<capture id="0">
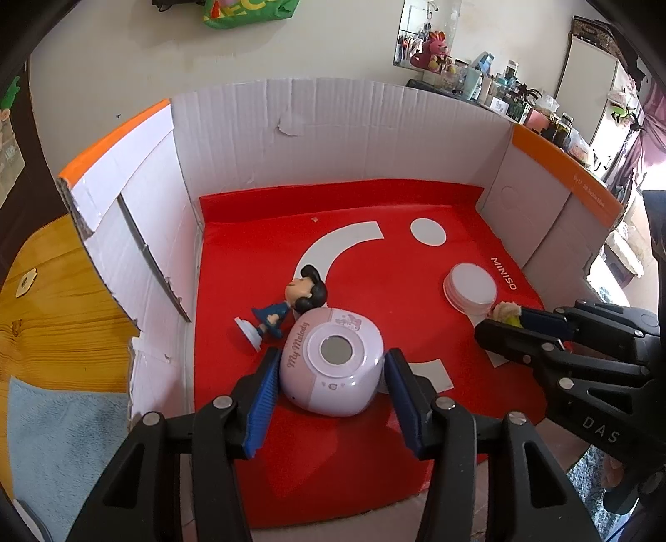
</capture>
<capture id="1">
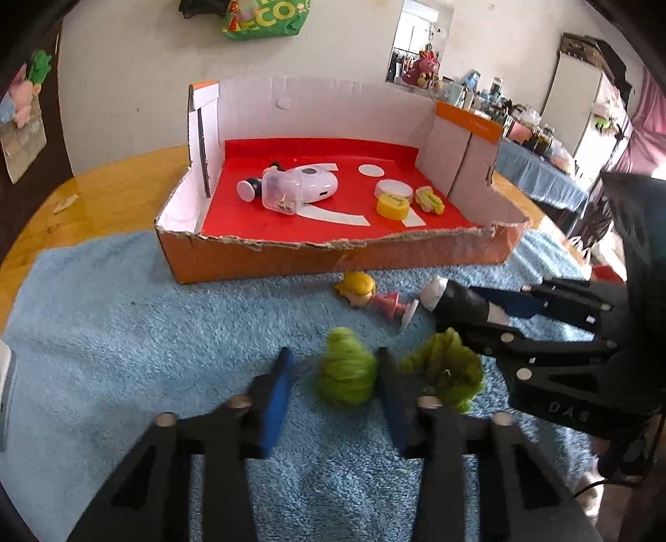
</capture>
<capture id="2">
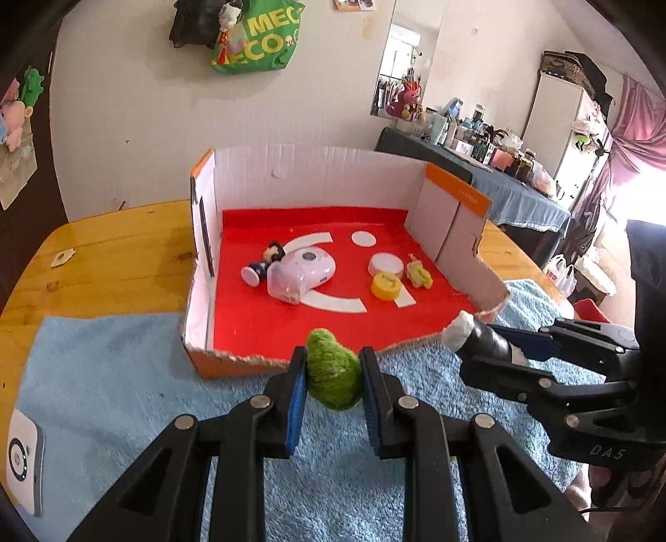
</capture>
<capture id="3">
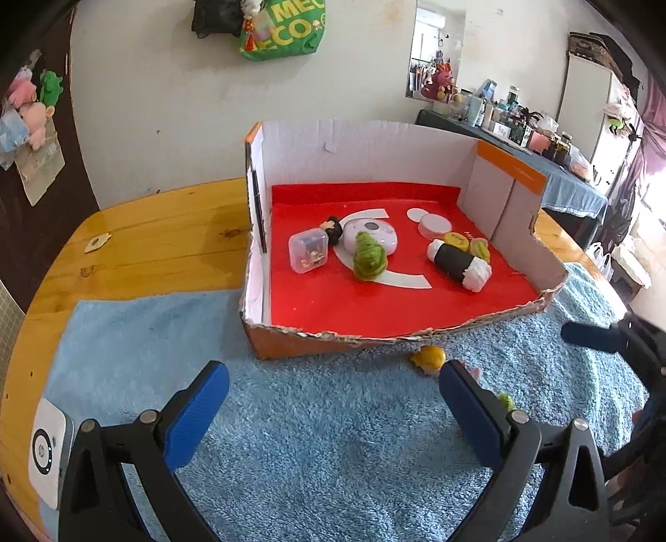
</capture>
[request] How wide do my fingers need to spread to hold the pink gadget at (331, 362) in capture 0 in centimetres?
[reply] Maybe 4.4 centimetres.
